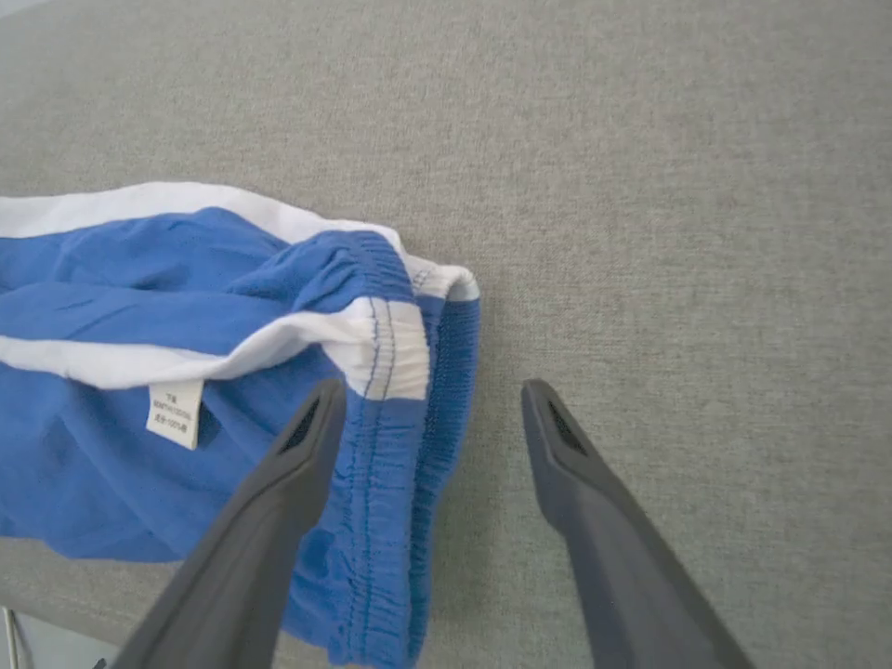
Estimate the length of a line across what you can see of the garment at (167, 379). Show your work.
Real size ≈ 14.8 cm
Edge pixels: (120, 559), (218, 186)
Apparent size = √((218 − 120)² + (559 − 186)²) = 386 px
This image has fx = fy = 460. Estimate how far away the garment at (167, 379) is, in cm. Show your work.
Distance = focal length × real size / apparent size = 460 × 14.8 / 386 = 17.6 cm
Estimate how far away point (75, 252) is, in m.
0.196
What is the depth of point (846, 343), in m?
0.138
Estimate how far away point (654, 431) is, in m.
0.144
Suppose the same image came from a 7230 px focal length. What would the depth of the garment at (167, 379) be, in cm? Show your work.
Distance = focal length × real size / apparent size = 7230 × 14.8 / 386 = 277.2 cm
